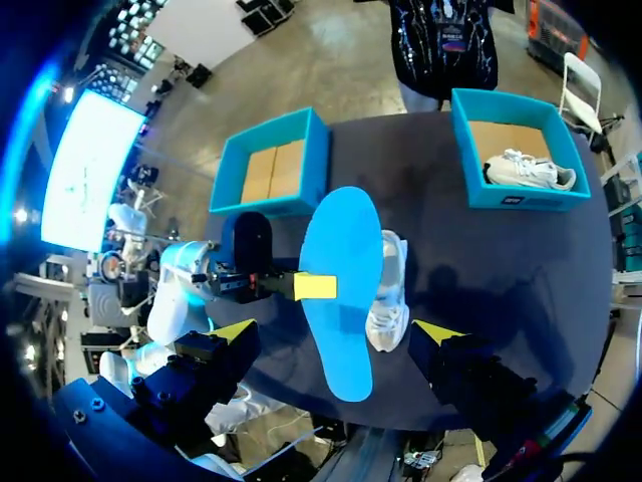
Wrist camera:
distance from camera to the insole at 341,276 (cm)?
20.2 centimeters
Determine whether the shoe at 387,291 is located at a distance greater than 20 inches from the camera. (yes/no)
no
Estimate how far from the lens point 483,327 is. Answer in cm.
40.8 centimeters
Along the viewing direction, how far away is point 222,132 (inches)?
87.7 inches
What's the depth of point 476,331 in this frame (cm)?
41.3 centimeters
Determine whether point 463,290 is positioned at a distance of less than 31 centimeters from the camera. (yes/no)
no
